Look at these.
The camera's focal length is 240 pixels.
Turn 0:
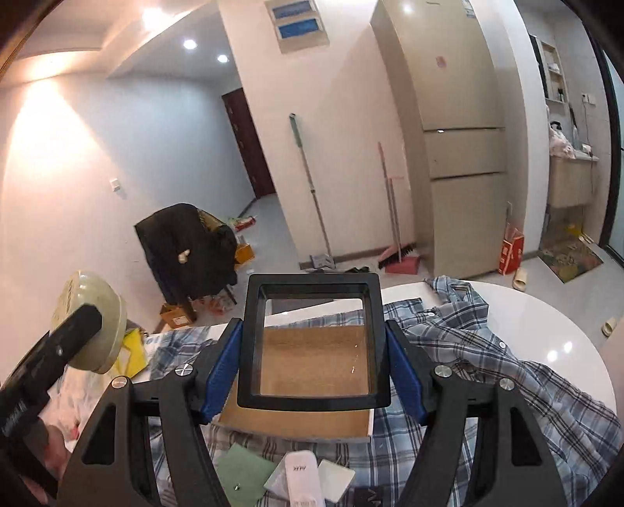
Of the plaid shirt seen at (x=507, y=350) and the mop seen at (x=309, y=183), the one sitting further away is the mop.
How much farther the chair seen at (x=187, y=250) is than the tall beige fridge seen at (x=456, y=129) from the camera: 1.6ft.
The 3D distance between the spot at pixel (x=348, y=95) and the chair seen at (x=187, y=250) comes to 4.7ft.
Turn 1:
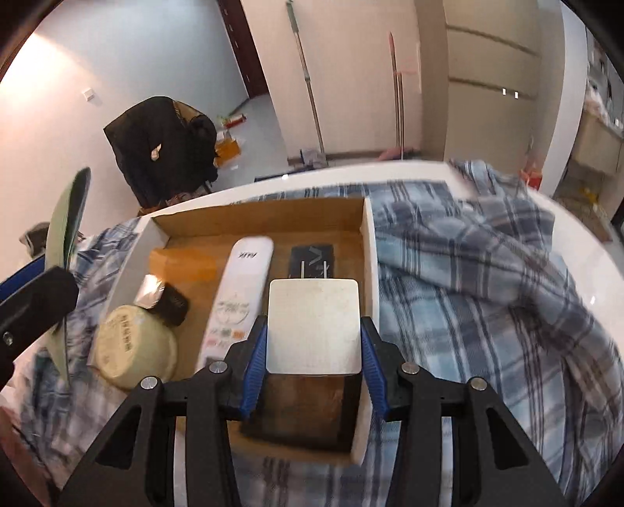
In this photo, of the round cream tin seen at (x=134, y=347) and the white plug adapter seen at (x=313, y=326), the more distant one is the round cream tin.
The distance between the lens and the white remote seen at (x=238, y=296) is 0.6ft.
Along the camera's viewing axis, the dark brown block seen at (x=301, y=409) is 0.4ft out.
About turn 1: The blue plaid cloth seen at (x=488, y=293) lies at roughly 0.5ft from the camera.
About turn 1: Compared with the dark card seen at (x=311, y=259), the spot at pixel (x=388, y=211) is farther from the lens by 0.1ft.
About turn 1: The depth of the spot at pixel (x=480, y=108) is 2.3ft.
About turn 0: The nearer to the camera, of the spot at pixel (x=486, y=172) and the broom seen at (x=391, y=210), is the spot at pixel (x=486, y=172).
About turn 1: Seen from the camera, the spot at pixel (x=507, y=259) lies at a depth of 0.4ft.
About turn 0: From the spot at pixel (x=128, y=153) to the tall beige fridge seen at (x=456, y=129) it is 8.3ft.
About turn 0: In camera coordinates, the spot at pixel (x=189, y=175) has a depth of 8.3ft.
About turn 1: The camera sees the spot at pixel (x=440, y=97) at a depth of 2.7ft.
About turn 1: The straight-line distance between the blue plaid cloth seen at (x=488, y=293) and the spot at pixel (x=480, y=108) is 3.6ft.
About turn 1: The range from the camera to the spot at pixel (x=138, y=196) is 4.0ft.
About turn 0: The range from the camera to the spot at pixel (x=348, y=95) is 4.1ft.
